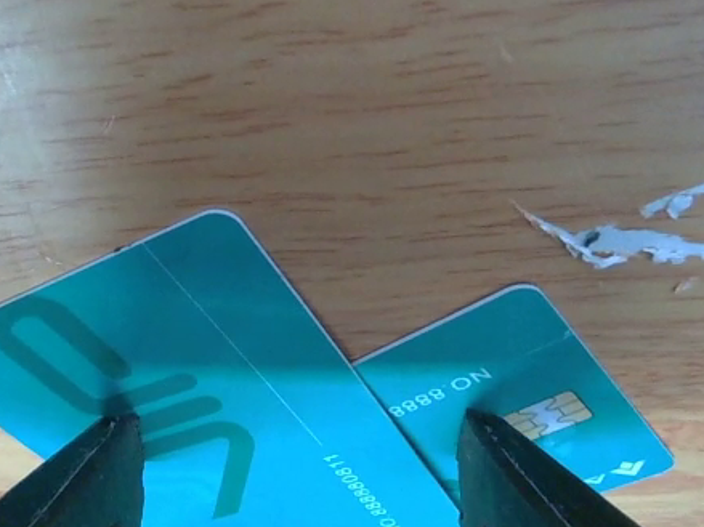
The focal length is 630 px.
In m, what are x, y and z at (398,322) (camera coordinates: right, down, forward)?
(0.006, 0.007, 0.082)

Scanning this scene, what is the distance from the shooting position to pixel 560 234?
73mm

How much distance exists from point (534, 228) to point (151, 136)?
0.04 m

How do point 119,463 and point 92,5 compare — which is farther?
point 119,463

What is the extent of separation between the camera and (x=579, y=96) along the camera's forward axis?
0.06 metres

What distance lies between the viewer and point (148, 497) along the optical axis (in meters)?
0.11

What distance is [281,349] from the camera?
83 mm

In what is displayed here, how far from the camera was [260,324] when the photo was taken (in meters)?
0.08

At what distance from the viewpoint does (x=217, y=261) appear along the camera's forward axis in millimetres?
73

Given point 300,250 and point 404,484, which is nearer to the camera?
point 300,250

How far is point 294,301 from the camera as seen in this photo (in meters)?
0.08

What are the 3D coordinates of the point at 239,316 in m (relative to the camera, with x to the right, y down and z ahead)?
(-0.014, 0.007, 0.078)

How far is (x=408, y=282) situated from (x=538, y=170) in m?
0.02

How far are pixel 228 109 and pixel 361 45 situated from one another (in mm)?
14

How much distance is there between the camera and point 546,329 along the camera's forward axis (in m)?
0.08

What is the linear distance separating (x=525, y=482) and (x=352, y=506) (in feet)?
0.15

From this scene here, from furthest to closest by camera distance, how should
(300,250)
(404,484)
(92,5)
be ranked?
(404,484) > (300,250) > (92,5)

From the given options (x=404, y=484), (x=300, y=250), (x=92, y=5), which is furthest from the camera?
(x=404, y=484)

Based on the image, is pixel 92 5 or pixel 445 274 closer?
pixel 92 5

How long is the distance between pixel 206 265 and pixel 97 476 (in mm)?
31

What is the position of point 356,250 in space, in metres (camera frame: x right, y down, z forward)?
(0.000, -0.002, 0.073)

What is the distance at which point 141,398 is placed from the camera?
0.09 m
